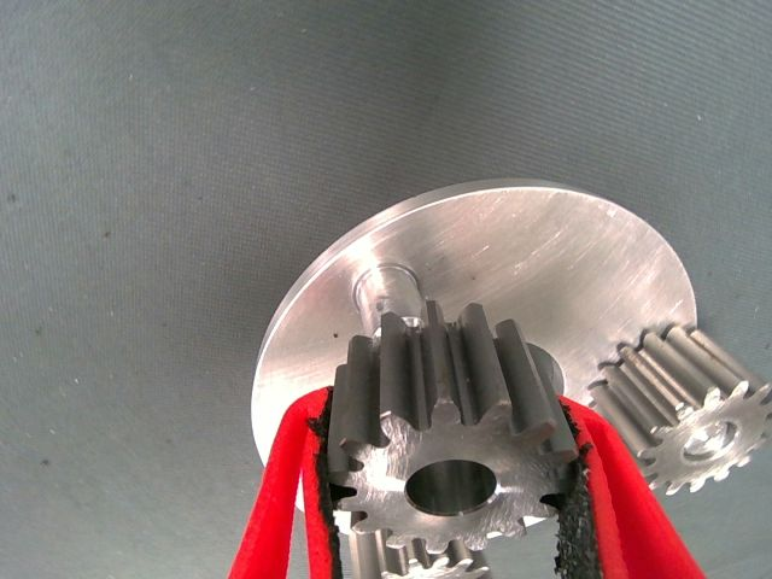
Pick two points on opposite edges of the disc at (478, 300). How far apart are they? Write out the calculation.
True span ~ 11.8 cm
Edges: (263, 341), (681, 263)
Span in the image = sqrt((681 - 263)**2 + (341 - 263)**2) = 425 px
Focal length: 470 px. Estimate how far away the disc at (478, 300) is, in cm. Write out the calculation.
Distance = focal length * true span / span in the image = 470 * 11.8 / 425 = 13.0 cm
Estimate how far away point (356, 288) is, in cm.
11.5
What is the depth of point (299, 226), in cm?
11.1
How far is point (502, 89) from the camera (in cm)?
10.4
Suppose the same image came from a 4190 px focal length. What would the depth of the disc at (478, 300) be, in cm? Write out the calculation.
Distance = focal length * true span / span in the image = 4190 * 11.8 / 425 = 116.3 cm
